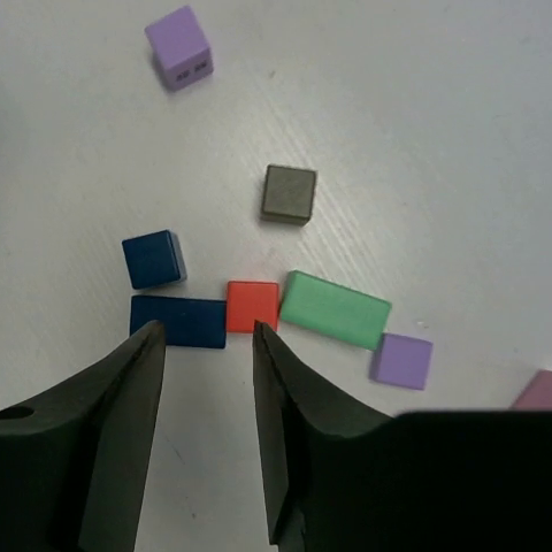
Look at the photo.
Q: Taking x to grow rightward, would the offset dx = x_object - x_centre for the blue cube near 153,255 be negative or positive?
A: Negative
Q: Should I advise someone starting from the green brick near 343,313 to search to the left in the image for the blue brick near 194,322?
A: Yes
Q: If you cropped rows off the bottom of the photo one at a time, which of the blue cube near 153,255 or the light purple cube near 182,48 would disappear first?
A: The blue cube
Q: To move the view from the green brick near 343,313 over to the light purple cube near 182,48, should the camera pan left or right?
A: Left
Q: Suppose the light purple cube near 182,48 gets bumped leftward in the photo. Does that move it toward the centre?
A: No
